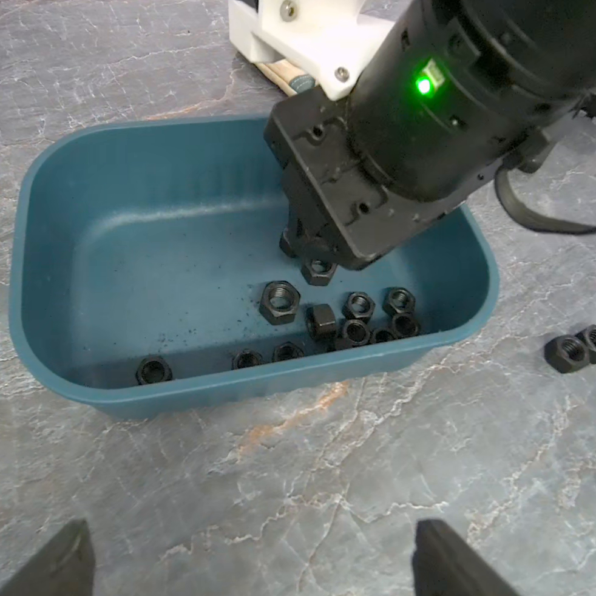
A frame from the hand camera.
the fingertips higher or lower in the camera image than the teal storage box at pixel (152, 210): lower
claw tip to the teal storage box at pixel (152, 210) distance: 23.9 centimetres
